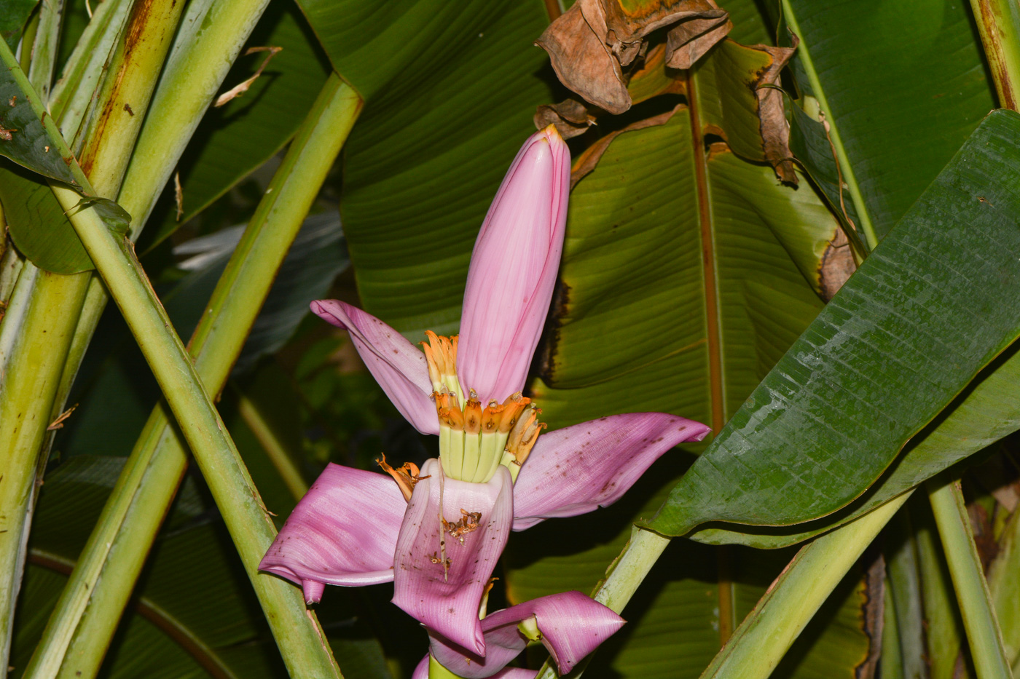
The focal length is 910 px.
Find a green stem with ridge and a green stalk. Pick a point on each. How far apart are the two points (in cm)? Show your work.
Green stem with ridge: pixel (969, 580), depth ≈ 48.0 cm
Green stalk: pixel (204, 437), depth ≈ 42.2 cm
Offset across the image ≈ 39.1 cm
Depth offset = 48.0 - 42.2 = 5.8 cm
Straight-line distance = √(offset across the image² + depth offset²) = √(39.1² + 5.8²) = 39.5 cm
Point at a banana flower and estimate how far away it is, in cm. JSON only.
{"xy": [471, 431], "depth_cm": 41.1}
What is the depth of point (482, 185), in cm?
63.5
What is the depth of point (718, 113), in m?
0.555
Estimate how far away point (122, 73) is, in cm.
48.4
